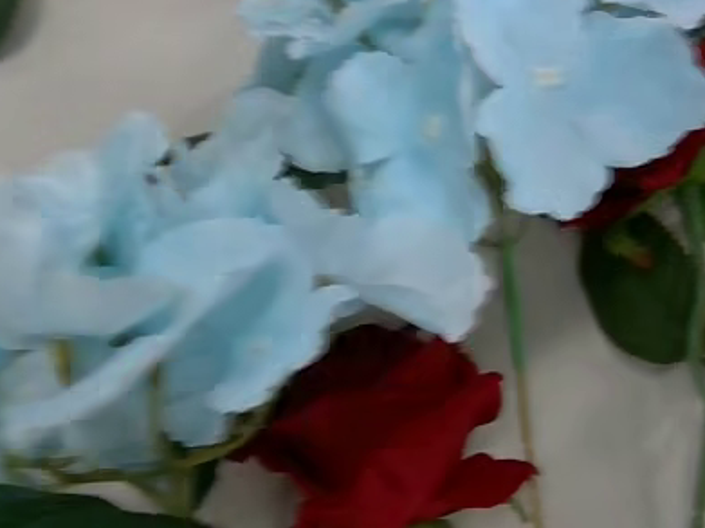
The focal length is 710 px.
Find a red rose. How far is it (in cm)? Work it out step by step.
Pixel: (377, 431)
Endpoints: (344, 334), (410, 525)
Size in pixels = √((410 − 344)² + (525 − 334)²) = 202 px
Actual size ≈ 6.1 cm
Distance = focal length × actual size ÷ size in pixels = 710 × 6.1 ÷ 202 = 21.4 cm
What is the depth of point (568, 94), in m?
0.178
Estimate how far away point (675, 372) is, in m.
0.283
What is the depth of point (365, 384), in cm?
21.1
